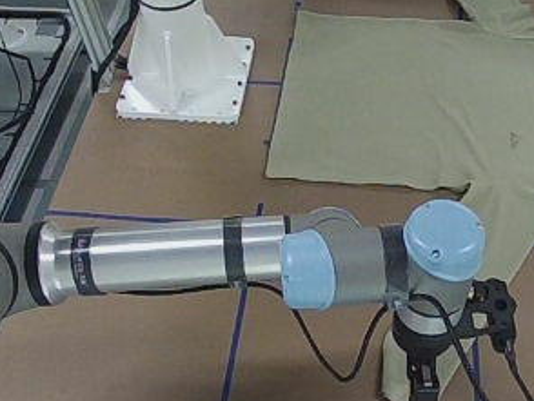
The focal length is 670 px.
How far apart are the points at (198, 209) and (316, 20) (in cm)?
61.1
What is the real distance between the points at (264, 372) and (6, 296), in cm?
48.5
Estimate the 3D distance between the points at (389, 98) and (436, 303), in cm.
87.2
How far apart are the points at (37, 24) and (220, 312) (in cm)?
220.0
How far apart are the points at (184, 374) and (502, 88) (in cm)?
90.8
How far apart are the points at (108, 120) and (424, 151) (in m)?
0.66
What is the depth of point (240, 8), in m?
1.64
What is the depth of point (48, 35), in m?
2.68
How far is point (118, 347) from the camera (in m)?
1.11
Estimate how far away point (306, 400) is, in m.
1.06
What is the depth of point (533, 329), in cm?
113.0
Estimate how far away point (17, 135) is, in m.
2.37
